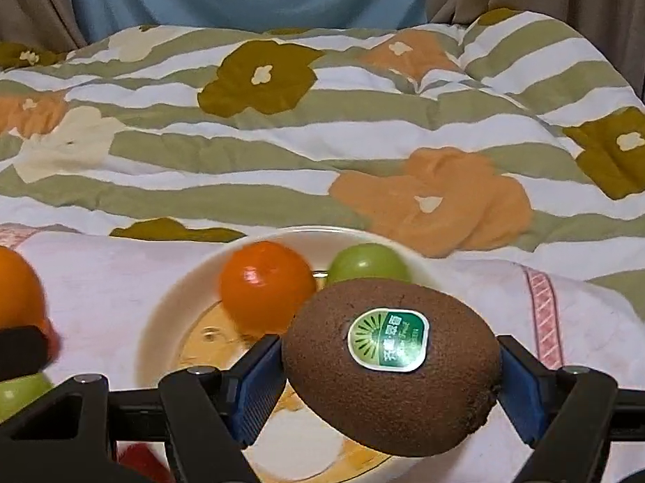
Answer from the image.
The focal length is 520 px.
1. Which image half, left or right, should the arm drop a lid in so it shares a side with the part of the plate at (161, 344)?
left
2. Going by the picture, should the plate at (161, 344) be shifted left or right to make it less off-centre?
right
